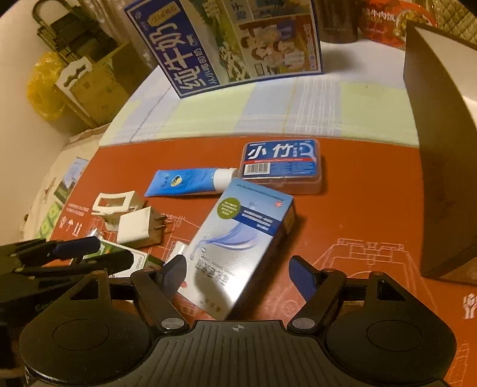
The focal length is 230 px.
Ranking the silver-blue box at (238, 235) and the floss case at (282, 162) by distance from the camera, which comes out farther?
the floss case

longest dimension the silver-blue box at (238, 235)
4.6 in

